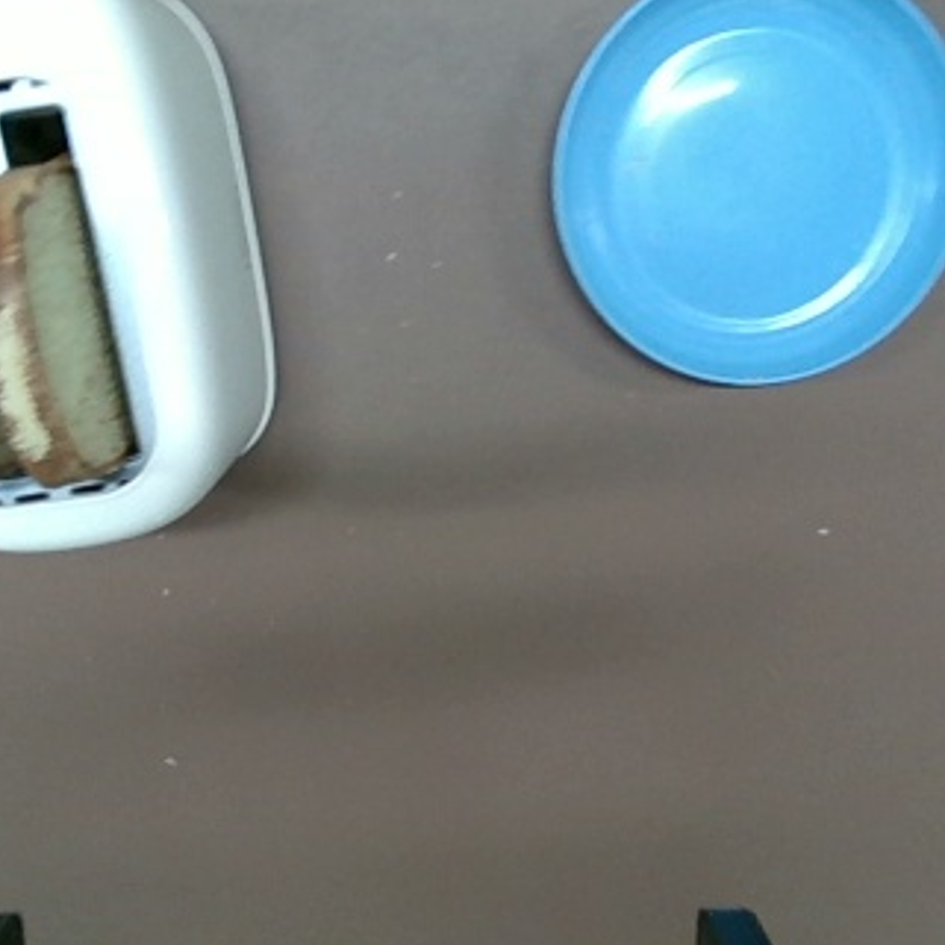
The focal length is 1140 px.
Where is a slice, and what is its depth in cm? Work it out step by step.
Pixel: (30, 272)
Endpoints: (7, 173), (77, 477)
Span in the image = sqrt((77 - 7)^2 + (477 - 173)^2) = 312 px
True span: about 10.0 cm
Distance = focal length * true span / span in the image = 1140 * 10.0 / 312 = 36.5 cm
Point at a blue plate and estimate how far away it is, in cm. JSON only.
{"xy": [763, 169], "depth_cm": 55.0}
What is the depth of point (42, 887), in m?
0.660
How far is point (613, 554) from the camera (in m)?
0.609
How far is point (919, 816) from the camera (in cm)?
65.2
